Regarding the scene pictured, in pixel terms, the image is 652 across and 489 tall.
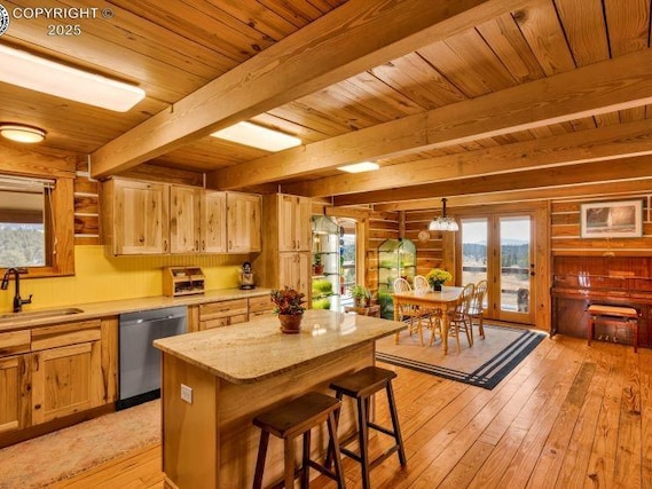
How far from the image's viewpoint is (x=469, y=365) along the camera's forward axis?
4360mm

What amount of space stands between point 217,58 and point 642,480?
3565 mm

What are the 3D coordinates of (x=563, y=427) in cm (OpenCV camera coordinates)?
(195, 151, 294)

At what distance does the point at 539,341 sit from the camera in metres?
5.42

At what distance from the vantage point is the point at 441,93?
220cm

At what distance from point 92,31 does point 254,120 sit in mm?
1191

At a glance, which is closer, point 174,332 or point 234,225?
point 174,332

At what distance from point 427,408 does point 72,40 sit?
11.7 ft

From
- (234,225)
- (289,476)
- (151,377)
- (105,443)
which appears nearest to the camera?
(289,476)

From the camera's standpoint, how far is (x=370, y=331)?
8.36 ft

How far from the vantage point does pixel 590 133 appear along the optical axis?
9.33 feet

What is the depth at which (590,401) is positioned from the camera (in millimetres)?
3393

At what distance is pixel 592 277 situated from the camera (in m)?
5.46

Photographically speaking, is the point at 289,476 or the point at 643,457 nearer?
the point at 289,476

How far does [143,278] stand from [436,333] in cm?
432

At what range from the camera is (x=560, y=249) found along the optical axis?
5.90 m

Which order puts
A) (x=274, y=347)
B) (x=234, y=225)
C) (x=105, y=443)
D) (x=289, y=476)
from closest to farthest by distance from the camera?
(x=289, y=476)
(x=274, y=347)
(x=105, y=443)
(x=234, y=225)

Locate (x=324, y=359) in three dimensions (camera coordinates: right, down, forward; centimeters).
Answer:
(-1, 66, 210)

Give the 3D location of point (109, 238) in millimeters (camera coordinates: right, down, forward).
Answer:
(-2132, -56, 3648)

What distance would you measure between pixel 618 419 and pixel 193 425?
342 cm

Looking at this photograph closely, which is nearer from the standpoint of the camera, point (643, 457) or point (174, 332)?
point (643, 457)

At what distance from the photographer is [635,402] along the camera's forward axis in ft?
11.0

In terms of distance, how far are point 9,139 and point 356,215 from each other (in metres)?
5.03
